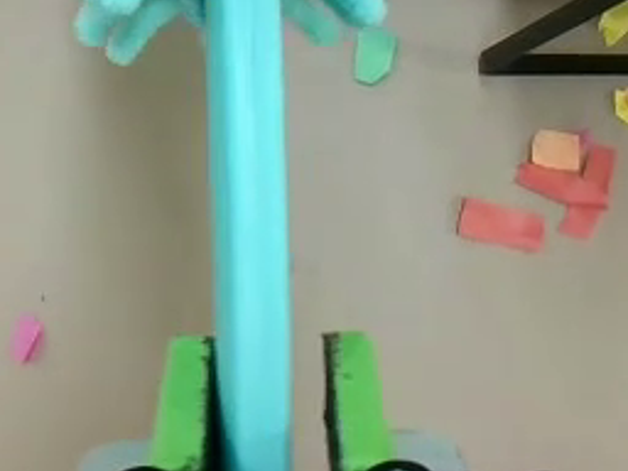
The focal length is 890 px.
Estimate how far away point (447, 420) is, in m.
0.416
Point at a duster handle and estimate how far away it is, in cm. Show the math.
Location: (248, 229)
Opposite edges: (214, 317), (290, 315)
Size in pixels = √((290 − 214)² + (317 − 315)²) = 76 px
Physical size ≈ 1.1 cm
Depth = focal length × physical size / size in pixels = 890 × 1.1 / 76 = 12.9 cm
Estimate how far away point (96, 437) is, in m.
0.402
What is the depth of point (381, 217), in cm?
42.5
